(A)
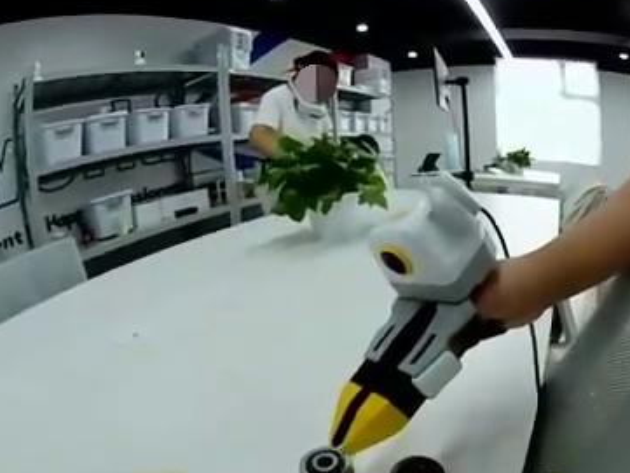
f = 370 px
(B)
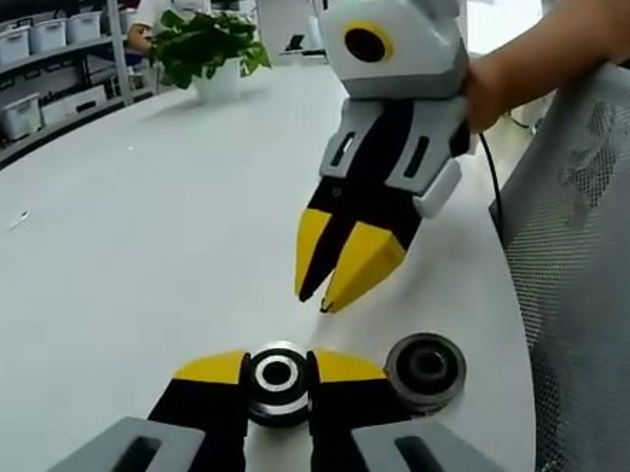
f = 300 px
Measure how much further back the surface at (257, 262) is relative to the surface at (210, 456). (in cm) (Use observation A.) 62.1
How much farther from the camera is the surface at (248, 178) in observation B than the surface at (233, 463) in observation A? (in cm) 6.4
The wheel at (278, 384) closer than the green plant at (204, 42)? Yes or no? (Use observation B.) yes
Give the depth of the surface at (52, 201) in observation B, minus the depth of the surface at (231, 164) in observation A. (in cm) -237.3
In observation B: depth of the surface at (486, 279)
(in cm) 19.7
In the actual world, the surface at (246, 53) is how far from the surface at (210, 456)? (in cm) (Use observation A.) 318.9
